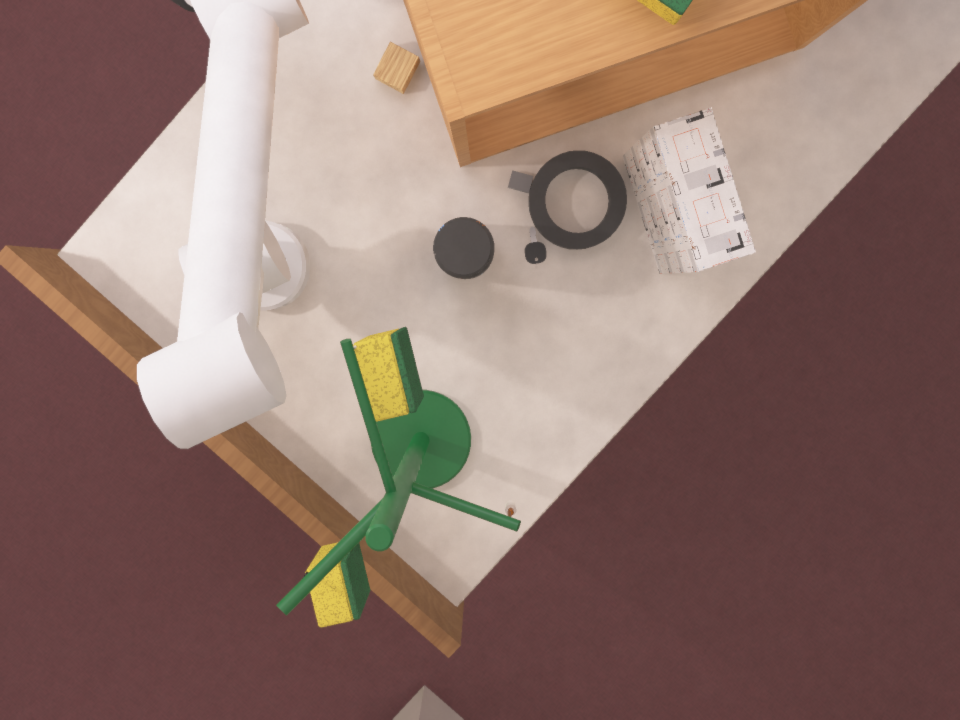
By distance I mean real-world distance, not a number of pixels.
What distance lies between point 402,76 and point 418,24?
30.8 cm

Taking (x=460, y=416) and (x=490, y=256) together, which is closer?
(x=490, y=256)

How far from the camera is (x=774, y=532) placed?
1.946 metres

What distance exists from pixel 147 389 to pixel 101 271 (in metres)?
0.495

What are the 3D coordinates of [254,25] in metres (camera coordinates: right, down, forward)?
(-0.203, -0.302, 0.889)

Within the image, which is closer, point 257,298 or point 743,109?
point 257,298

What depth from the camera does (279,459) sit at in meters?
1.167

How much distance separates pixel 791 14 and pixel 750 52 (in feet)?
0.193

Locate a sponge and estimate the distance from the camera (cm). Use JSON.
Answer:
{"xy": [340, 588], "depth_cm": 93.8}

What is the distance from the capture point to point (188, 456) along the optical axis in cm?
194.3

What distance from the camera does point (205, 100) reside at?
86.9cm

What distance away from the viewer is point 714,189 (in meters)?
0.949

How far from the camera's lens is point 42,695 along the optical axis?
1.983 metres

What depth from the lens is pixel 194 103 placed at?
116.4cm

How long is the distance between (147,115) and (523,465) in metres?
1.149

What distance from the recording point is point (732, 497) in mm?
1941

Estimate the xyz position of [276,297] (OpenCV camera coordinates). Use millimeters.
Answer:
(-236, -73, 1146)

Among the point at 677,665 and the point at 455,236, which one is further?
the point at 677,665
